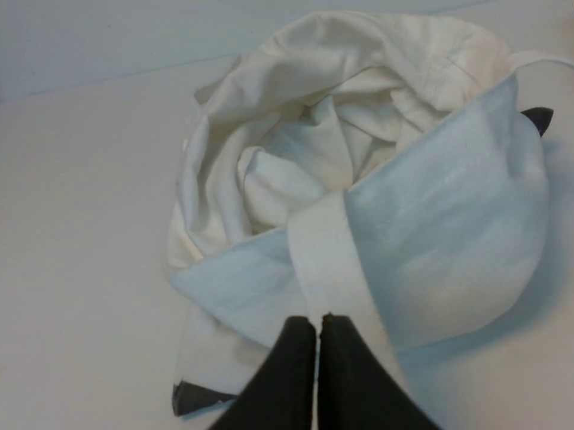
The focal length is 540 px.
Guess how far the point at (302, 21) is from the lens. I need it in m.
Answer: Around 0.322 metres.
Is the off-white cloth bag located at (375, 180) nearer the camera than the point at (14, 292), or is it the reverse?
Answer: The off-white cloth bag located at (375, 180).
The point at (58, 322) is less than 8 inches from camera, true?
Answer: No.
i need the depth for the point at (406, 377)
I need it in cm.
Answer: Around 24.9 centimetres.
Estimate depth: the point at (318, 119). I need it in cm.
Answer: Around 35.9 centimetres.
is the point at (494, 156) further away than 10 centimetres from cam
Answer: Yes.
